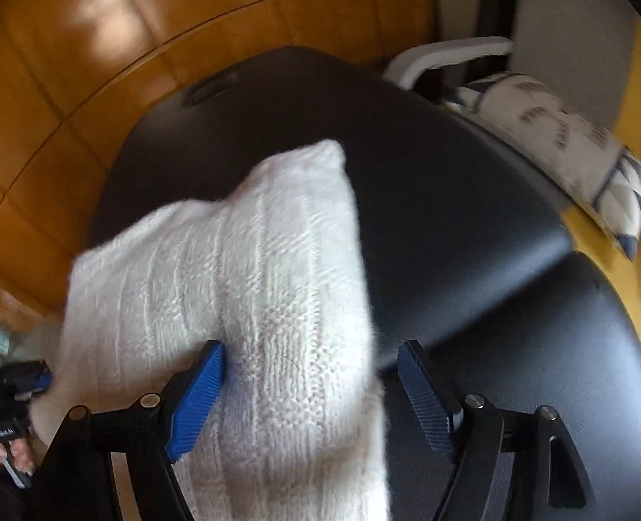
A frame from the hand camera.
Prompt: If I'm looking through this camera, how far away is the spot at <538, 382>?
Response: 134 mm.

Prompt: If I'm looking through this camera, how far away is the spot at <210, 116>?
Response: 470 mm.

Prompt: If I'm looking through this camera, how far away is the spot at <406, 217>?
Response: 230 mm.

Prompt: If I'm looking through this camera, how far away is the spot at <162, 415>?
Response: 64 mm.

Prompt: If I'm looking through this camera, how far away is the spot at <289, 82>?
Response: 476 mm.

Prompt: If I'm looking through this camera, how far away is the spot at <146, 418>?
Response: 60 mm.

